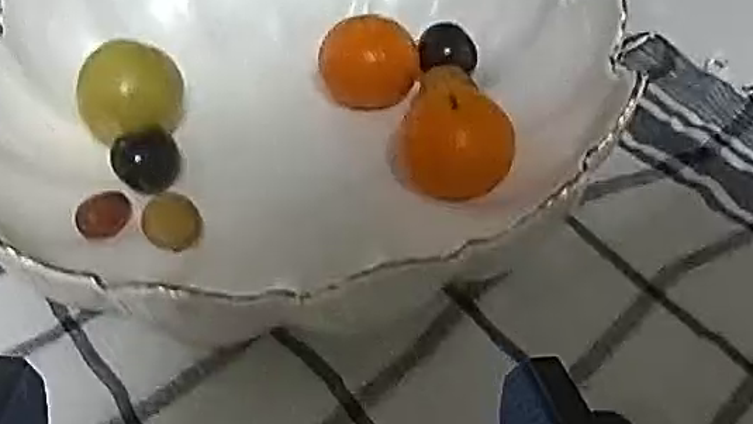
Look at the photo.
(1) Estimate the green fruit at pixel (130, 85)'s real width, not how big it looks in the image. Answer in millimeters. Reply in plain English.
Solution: It measures about 46 millimetres.
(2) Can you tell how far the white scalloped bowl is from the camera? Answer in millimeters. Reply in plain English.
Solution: About 338 millimetres.
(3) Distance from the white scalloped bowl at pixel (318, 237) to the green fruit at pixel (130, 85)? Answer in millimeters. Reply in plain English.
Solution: Just about 105 millimetres.
